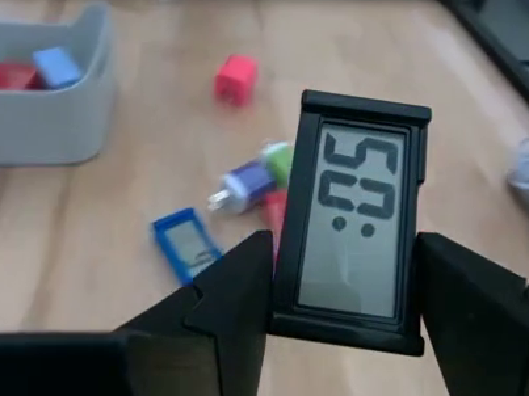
For the little black digital clock, the width is 3.1 centimeters.
Based on the photo, the length of the little black digital clock is estimated at 6.0 centimeters.
